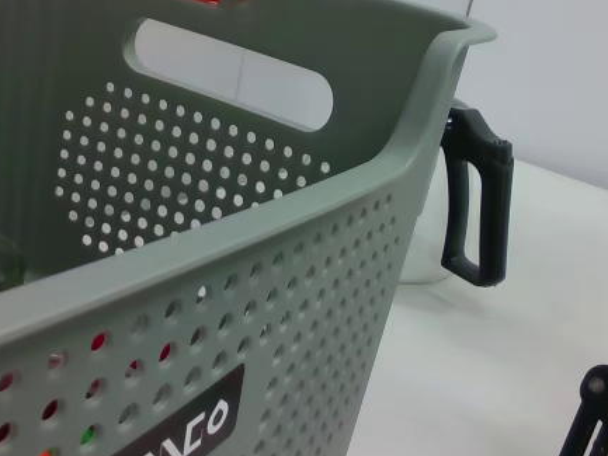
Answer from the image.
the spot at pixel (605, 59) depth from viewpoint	85.3 centimetres
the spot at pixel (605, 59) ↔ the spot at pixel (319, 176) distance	58.5 centimetres
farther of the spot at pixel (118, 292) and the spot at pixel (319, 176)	the spot at pixel (319, 176)
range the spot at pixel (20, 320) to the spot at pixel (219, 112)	26.7 centimetres
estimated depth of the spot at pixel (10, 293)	13.9 centimetres
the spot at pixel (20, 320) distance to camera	13.4 centimetres
